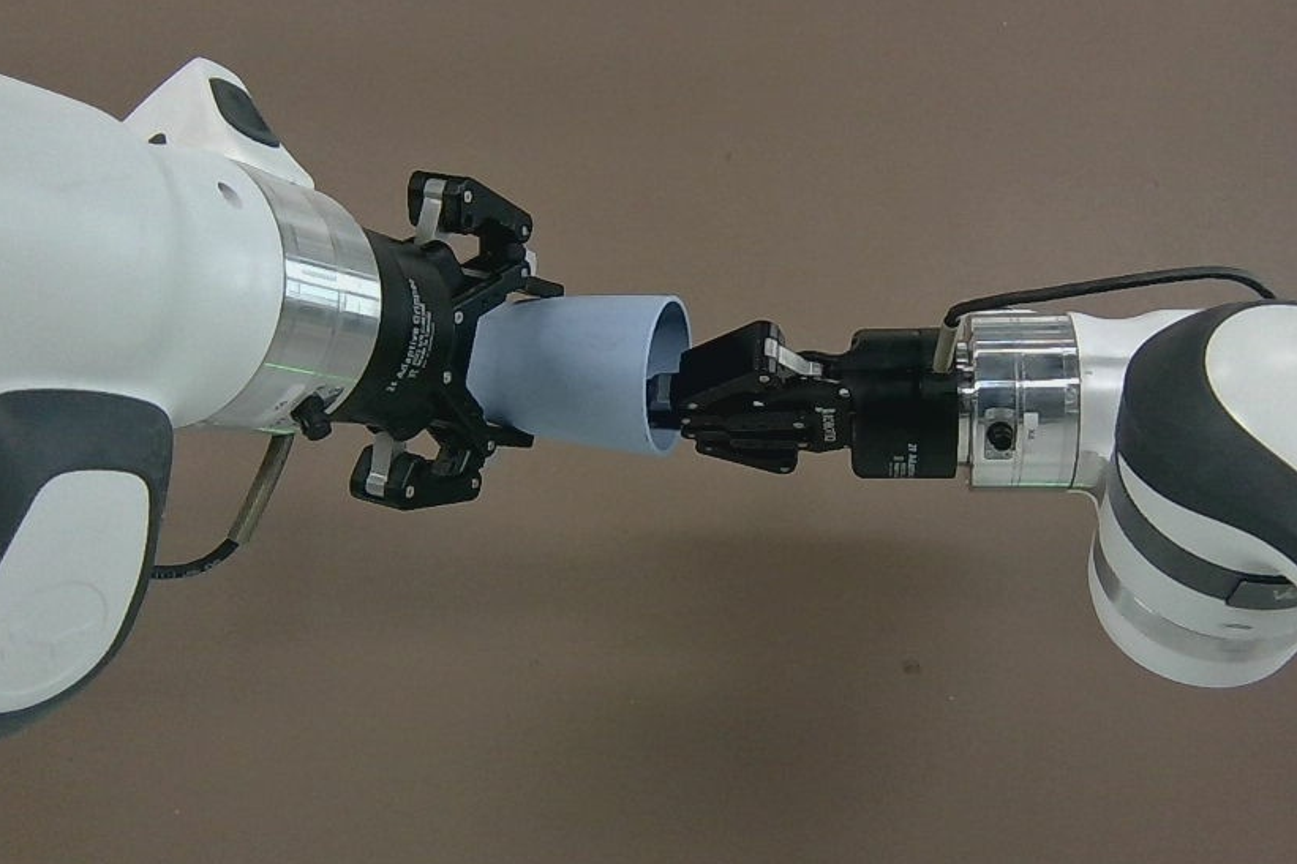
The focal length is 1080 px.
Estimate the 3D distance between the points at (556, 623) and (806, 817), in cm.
24.3
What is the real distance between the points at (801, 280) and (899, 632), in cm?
29.0
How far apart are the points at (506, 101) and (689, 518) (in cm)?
37.1
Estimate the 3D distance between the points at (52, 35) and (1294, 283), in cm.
102.8
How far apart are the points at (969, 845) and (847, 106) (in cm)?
58.9
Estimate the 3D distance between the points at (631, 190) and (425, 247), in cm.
45.9
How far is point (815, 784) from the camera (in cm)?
83.2
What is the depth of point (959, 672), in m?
0.839
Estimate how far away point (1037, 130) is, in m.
0.878
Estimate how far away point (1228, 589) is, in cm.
40.1
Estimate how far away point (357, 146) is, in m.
0.874
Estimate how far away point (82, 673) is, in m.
0.294
